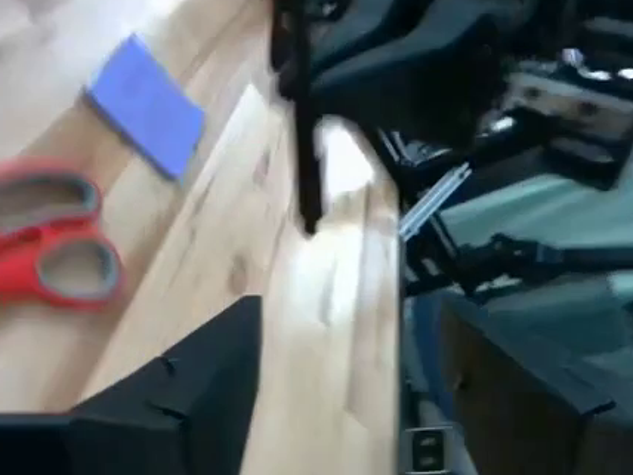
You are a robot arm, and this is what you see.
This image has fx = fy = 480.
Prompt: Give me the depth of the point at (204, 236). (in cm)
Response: 32.1 cm

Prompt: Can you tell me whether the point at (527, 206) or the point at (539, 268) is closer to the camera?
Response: the point at (539, 268)

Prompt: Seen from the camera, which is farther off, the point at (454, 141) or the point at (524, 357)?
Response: the point at (454, 141)

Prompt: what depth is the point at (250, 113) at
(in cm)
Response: 43.2 cm

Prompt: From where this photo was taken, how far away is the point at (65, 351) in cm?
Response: 21.1 cm

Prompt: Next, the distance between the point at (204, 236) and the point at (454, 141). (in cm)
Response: 18.7 cm

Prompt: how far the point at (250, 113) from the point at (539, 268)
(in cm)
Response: 58.1 cm

